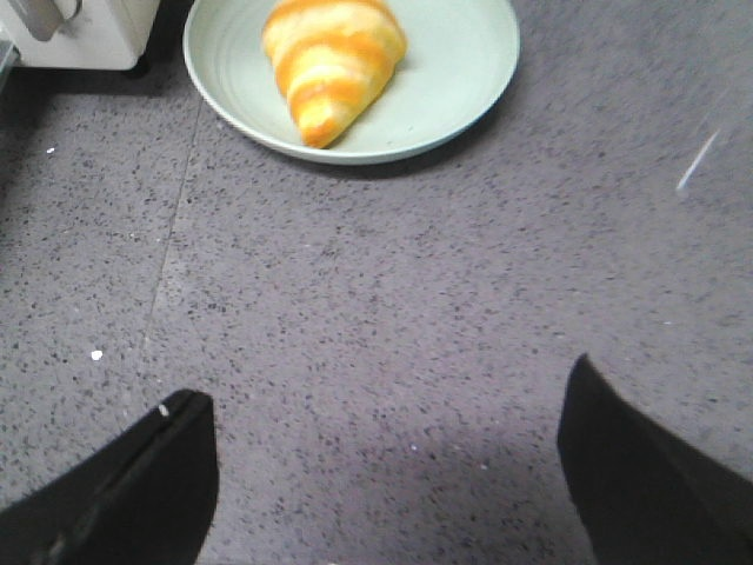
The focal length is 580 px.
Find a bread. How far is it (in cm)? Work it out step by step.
Location: (333, 52)
Edge pixels: (278, 85), (400, 28)
Size in the image = sqrt((400 - 278)^2 + (85 - 28)^2) = 135 px
Actual size: about 7.6 cm
Depth = focal length * actual size / size in the image = 580 * 7.6 / 135 = 32.7 cm
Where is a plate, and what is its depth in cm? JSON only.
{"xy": [455, 70], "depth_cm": 35.8}
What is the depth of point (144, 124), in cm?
34.4
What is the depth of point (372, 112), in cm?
34.3
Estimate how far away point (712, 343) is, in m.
0.28
